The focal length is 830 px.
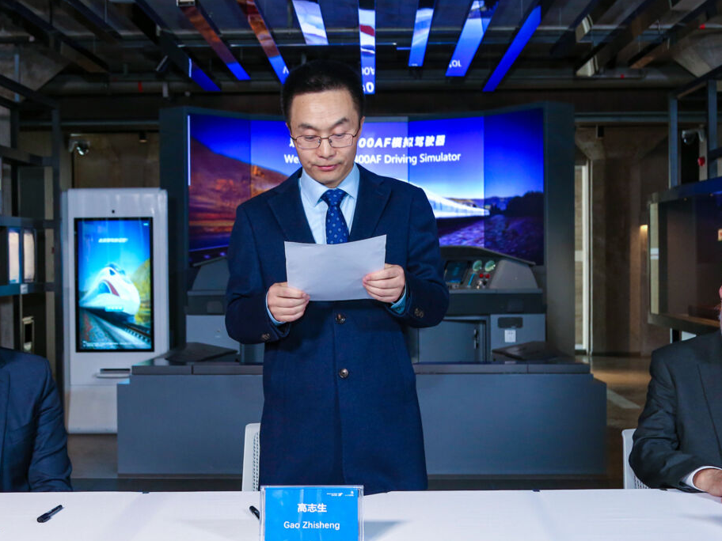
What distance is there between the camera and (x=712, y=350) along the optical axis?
7.69 ft

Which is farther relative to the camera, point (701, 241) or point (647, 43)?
point (647, 43)

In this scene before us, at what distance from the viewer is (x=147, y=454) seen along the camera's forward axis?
557 centimetres

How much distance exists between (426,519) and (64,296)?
7128 mm

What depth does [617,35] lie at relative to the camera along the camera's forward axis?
310 inches

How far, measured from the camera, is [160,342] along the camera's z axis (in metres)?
7.59

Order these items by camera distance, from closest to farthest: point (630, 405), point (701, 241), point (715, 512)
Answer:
1. point (715, 512)
2. point (701, 241)
3. point (630, 405)

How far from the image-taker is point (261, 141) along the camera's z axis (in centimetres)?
915

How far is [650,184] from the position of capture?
14.0 meters

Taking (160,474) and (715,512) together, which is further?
(160,474)

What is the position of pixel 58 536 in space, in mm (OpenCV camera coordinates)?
(-575, 506, 1571)

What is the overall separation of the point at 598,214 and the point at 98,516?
13.7 meters

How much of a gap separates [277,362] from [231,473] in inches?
154

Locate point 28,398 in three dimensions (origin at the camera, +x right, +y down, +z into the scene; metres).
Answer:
(-0.89, 0.34, 2.22)

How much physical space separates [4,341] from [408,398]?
8.80 metres

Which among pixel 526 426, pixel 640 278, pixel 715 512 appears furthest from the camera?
pixel 640 278

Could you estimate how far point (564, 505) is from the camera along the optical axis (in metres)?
1.82

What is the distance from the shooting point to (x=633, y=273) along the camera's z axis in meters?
14.2

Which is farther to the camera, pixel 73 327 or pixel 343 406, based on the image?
pixel 73 327

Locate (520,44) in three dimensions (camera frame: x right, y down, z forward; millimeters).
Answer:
(1495, -2118, 7820)

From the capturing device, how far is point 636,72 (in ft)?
35.5

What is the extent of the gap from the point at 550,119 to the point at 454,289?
82.3 inches

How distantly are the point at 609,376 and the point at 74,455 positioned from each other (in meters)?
7.60
